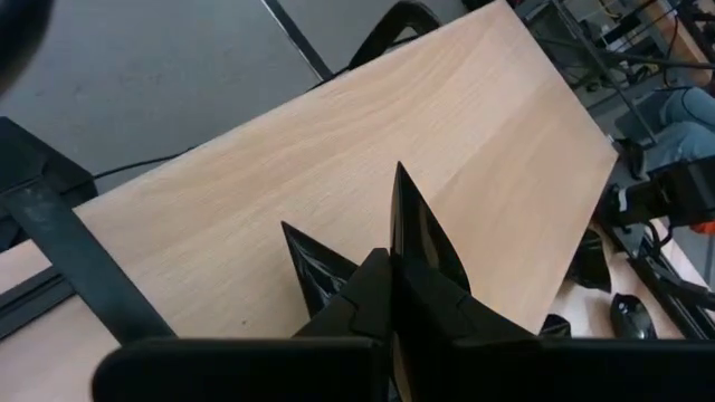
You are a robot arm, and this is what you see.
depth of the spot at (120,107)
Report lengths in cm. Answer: Approximately 107.9 cm.
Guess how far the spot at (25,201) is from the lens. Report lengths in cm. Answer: Approximately 9.9 cm.
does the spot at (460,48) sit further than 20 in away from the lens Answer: Nope.
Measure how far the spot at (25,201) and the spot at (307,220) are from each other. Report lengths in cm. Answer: Approximately 9.5 cm.
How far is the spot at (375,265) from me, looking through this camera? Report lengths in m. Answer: Approximately 0.092 m.
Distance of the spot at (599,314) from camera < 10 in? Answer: Nope.
